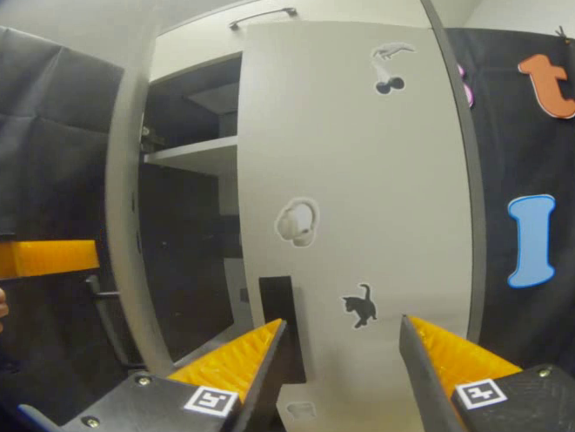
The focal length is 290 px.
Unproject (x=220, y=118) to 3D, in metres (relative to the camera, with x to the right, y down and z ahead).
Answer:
(-0.162, -0.248, 0.600)

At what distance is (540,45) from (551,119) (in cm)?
36.3

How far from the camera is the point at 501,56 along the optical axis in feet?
1.846

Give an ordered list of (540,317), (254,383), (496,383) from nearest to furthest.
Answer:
1. (496,383)
2. (254,383)
3. (540,317)

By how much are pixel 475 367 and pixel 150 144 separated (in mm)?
466

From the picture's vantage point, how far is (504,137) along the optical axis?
1.880ft

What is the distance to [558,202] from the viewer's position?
472mm

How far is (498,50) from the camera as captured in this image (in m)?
0.567

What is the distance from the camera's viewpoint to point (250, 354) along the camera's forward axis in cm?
11.5

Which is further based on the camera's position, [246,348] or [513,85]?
[513,85]

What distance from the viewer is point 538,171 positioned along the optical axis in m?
0.513

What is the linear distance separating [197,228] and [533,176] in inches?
32.83

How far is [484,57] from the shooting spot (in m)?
0.597

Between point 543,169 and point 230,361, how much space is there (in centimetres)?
82.8

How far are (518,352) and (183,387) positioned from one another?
2.894ft

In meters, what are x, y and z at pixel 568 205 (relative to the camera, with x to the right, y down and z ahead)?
(0.720, -0.021, 0.453)

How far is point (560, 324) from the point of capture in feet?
1.431

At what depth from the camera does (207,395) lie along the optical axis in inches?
2.92

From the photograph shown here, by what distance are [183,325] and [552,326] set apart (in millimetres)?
911

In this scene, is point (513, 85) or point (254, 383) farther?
point (513, 85)

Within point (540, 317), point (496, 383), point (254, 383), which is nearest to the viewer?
point (496, 383)

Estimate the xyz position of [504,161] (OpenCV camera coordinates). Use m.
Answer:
(0.577, -0.165, 0.573)

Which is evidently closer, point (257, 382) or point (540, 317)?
point (257, 382)
